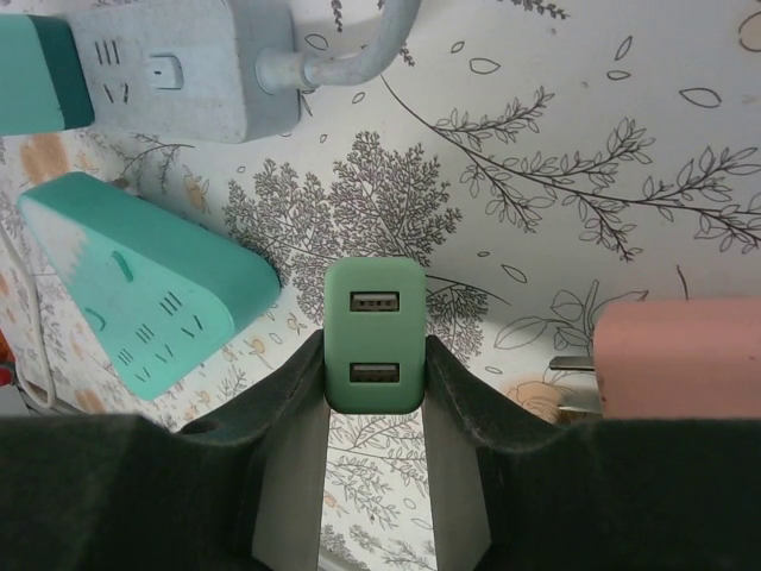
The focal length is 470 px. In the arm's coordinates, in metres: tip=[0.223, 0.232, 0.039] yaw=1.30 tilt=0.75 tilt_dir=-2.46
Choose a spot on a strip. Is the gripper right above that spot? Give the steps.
Strip: pixel (180, 66)
Spot straight below the gripper: (423, 310)
Offset right in the picture ≈ -0.080 m
Offset up in the picture ≈ 0.079 m
Picture right, in the arm's axes = (cos(yaw), sin(yaw)) = (cos(1.30), sin(1.30)) = (0.267, 0.964)
Picture up, in the arm's axes = (-sin(yaw), cos(yaw)) = (-0.964, 0.267)
Move = offset right × picture right + offset up × picture up = -0.080 × (0.267, 0.964) + 0.079 × (-0.964, 0.267) = (-0.098, -0.056) m
Target = tip + move = (0.223, 0.232) + (-0.098, -0.056) = (0.125, 0.176) m
Length of the move = √((-0.098)² + (-0.056)²) = 0.113 m
Lined up (within 0.02 m)? 0.113 ≥ 0.02, so no
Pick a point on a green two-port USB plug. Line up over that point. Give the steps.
Green two-port USB plug: pixel (375, 337)
Spot straight below the gripper: (423, 310)
Offset right in the picture ≈ 0.016 m (measured parallel to the ground, though from here the point appears left of the landing spot)
Offset up in the picture ≈ 0.019 m (measured parallel to the ground, though from here the point appears below the landing spot)
Picture right, in the arm's axes = (cos(yaw), sin(yaw)) = (cos(1.30), sin(1.30)) = (0.267, 0.964)
Picture up, in the arm's axes = (-sin(yaw), cos(yaw)) = (-0.964, 0.267)
Move = offset right × picture right + offset up × picture up = 0.016 × (0.267, 0.964) + 0.019 × (-0.964, 0.267) = (-0.014, 0.020) m
Target = tip + move = (0.223, 0.232) + (-0.014, 0.020) = (0.209, 0.252) m
Length of the move = √((-0.014)² + 0.020²) = 0.024 m
Lined up before moving (within 0.02 m)? 0.024 ≥ 0.02, so no
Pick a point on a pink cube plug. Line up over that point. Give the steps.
Pink cube plug: pixel (678, 358)
Spot straight below the gripper: (423, 310)
Offset right in the picture ≈ 0.078 m
Offset up in the picture ≈ 0.026 m (measured parallel to the ground, though from here the point appears below the landing spot)
Picture right, in the arm's axes = (cos(yaw), sin(yaw)) = (cos(1.30), sin(1.30)) = (0.267, 0.964)
Picture up, in the arm's axes = (-sin(yaw), cos(yaw)) = (-0.964, 0.267)
Move = offset right × picture right + offset up × picture up = 0.078 × (0.267, 0.964) + 0.026 × (-0.964, 0.267) = (-0.004, 0.082) m
Target = tip + move = (0.223, 0.232) + (-0.004, 0.082) = (0.219, 0.314) m
Length of the move = √((-0.004)² + 0.082²) = 0.082 m
Lined up before moving (within 0.02 m)? 0.082 ≥ 0.02, so no
